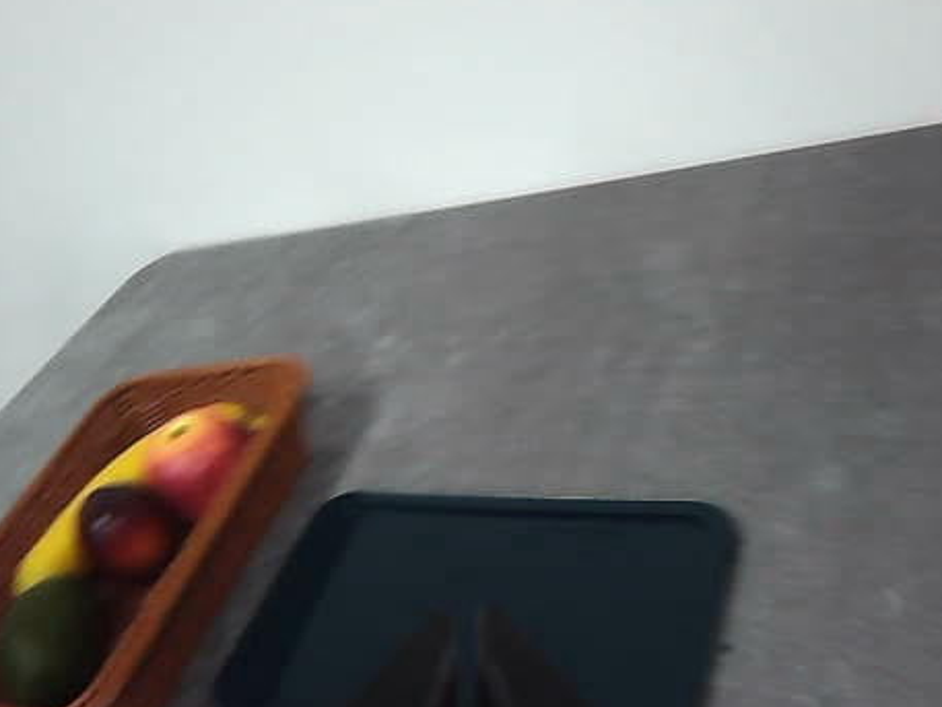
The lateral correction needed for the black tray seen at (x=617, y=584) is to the right.
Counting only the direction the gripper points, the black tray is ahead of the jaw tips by 12.0 inches.
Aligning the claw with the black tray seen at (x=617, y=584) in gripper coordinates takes 3.1 inches to the right and 7.0 inches down.
